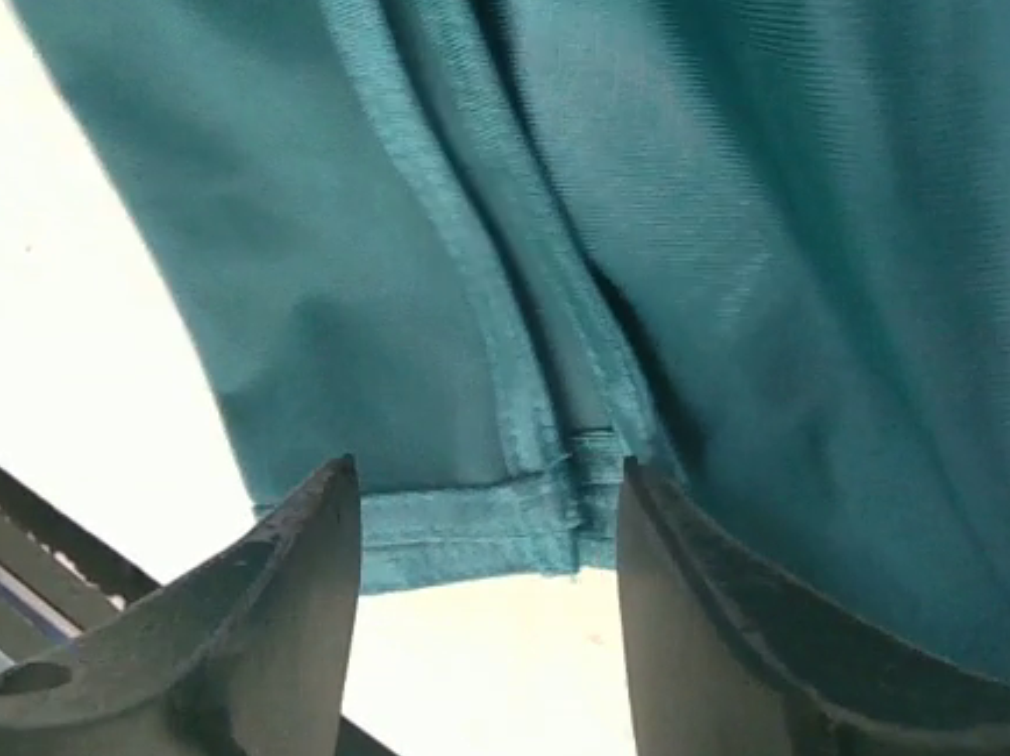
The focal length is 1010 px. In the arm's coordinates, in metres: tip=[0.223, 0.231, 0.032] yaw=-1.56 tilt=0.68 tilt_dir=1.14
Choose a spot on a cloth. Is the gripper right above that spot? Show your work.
Cloth: at (573, 91)
Where the gripper would land: (523, 445)
Error right in the picture ≈ 0.006 m
Error up in the picture ≈ 0.058 m
Picture right, in the arm's axes = (cos(yaw), sin(yaw)) = (cos(-1.56), sin(-1.56)) = (0.011, -1.000)
Picture up, in the arm's axes = (-sin(yaw), cos(yaw)) = (1.000, 0.011)
Move = error right × picture right + error up × picture up = 0.006 × (0.011, -1.000) + 0.058 × (1.000, 0.011) = (0.058, -0.005) m
Goal = tip + move = (0.223, 0.231) + (0.058, -0.005) = (0.281, 0.226) m
Distance to move = √(0.058² + (-0.005)²) = 0.058 m
Lined up (within 0.02 m)? 0.058 ≥ 0.02, so no
